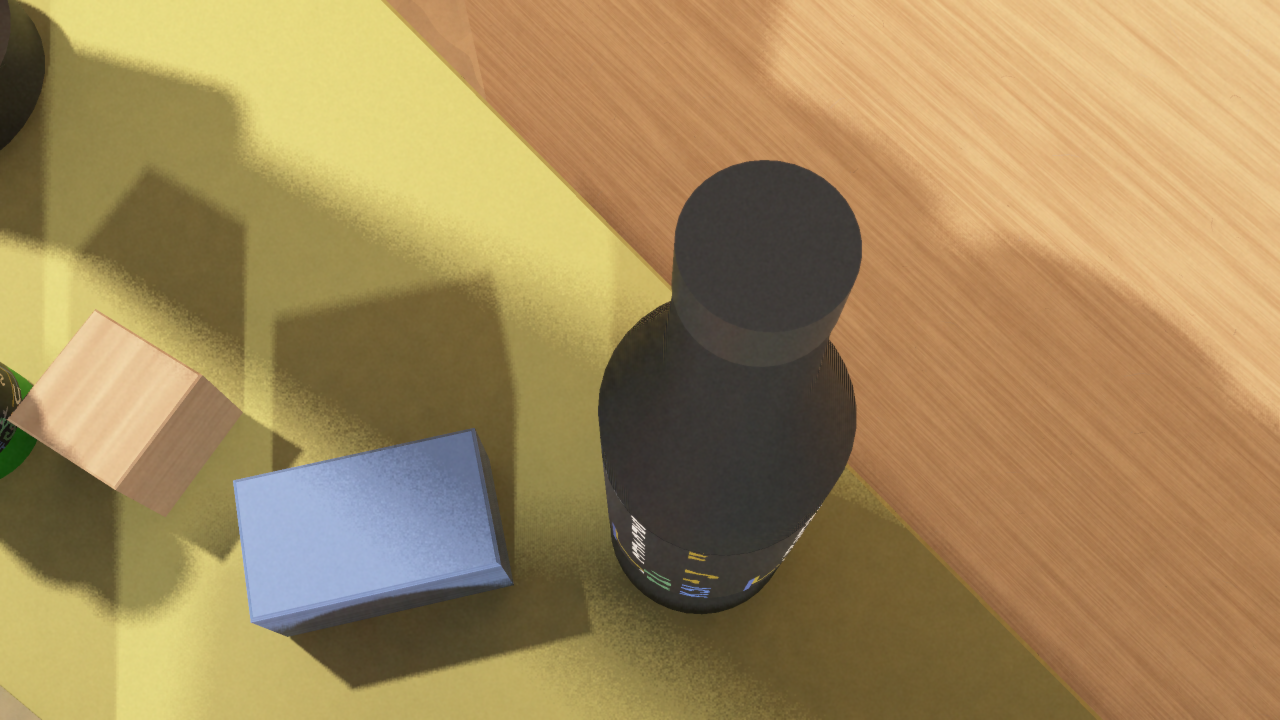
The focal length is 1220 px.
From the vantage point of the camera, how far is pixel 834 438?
0.265 meters

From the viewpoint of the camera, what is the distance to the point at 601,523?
1.356ft

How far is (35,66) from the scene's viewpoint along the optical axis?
0.457m

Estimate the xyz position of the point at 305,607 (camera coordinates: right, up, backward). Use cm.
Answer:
(-9.9, -7.4, -36.3)

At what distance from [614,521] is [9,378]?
0.216 m

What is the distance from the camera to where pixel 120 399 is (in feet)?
1.253

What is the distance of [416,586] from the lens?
0.368 meters

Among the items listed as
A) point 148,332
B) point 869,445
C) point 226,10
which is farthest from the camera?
point 869,445

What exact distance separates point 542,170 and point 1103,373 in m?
0.264

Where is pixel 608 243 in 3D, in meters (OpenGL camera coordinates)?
(-0.012, 0.043, -0.447)

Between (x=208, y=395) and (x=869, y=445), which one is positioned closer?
(x=208, y=395)

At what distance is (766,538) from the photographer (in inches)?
11.10

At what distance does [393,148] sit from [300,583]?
0.572 ft

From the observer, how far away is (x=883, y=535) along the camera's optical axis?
0.412m

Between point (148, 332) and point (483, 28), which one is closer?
point (148, 332)

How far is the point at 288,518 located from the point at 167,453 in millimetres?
52

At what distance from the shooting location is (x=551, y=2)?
746 millimetres
